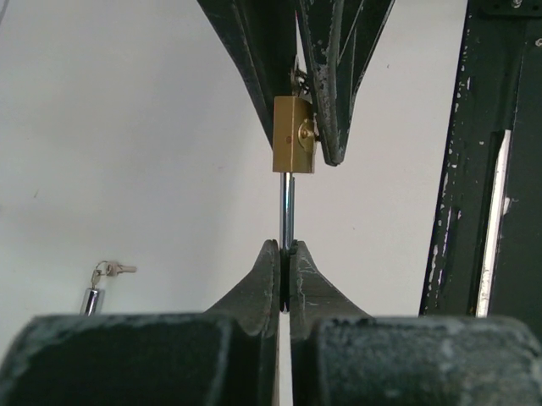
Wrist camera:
The scene depth at the spot at x=326, y=154 is 0.138 m.
From the viewpoint of this photo, the spot at x=49, y=221 is 0.510 m away.
The distance separating the spot at x=76, y=152 and the spot at x=156, y=40 is roughly 0.195 m.
